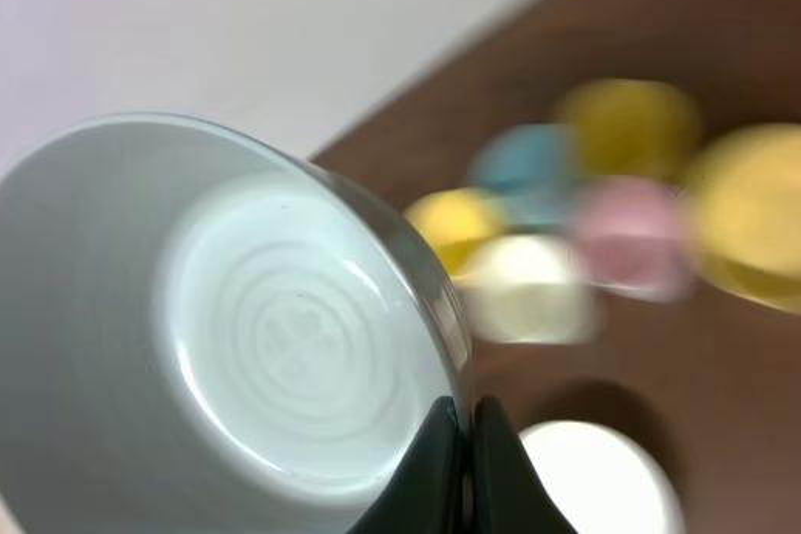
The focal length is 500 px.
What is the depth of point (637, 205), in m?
0.325
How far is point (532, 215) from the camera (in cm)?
36.8
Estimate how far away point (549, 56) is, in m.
0.491
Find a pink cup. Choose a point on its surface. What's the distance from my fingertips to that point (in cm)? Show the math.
Where the fingertips would meet: at (461, 437), depth: about 9.5 cm
Pink cup: at (630, 217), depth: about 32.7 cm
Ahead = object depth - fingertip depth = 32.7 - 9.5 = 23.2 cm
Right of the fingertips: about 10.9 cm
Down from the fingertips: about -5.8 cm
Total distance = sqrt(ahead^2 + right^2 + down^2) = sqrt(23.2^2 + 10.9^2 + (-5.8)^2) = 26.3 cm
